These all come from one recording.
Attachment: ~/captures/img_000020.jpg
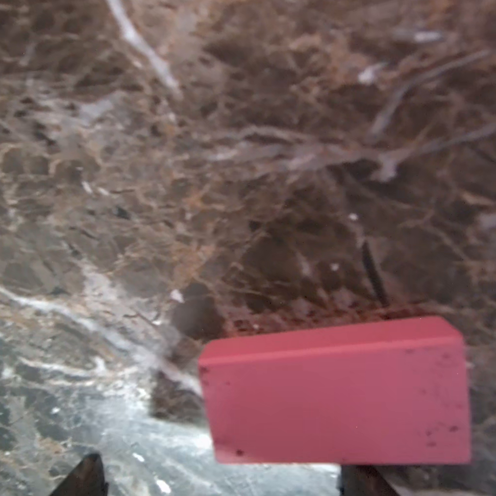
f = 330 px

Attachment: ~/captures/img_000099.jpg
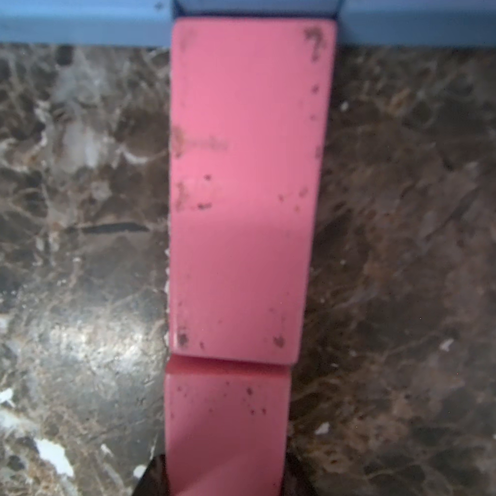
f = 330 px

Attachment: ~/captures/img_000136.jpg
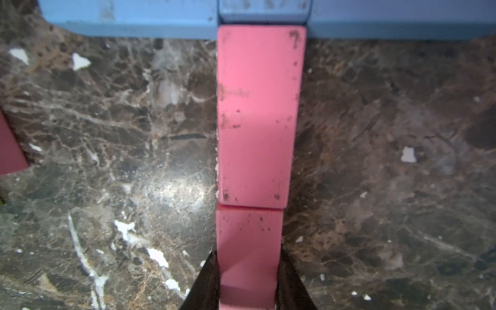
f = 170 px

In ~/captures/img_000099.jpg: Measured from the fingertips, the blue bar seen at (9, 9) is 4.3 inches away.
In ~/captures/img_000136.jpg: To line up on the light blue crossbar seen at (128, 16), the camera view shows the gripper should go up.
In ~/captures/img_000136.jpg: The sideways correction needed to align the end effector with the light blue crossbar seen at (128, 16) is 1.5 inches left.
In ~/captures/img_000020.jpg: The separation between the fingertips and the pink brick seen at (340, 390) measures 1.7 inches.
